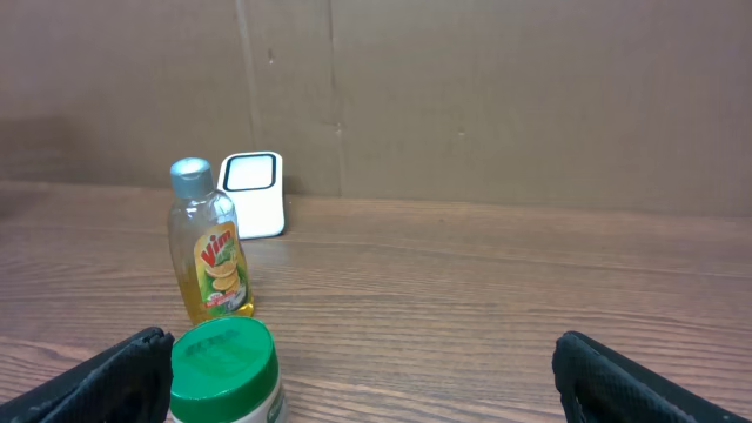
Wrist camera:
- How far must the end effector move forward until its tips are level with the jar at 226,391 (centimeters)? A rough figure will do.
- Roughly 7 cm.
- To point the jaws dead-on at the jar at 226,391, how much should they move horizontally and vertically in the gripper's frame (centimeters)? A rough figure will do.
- It's 8 cm to the left and 11 cm down in the gripper's frame.
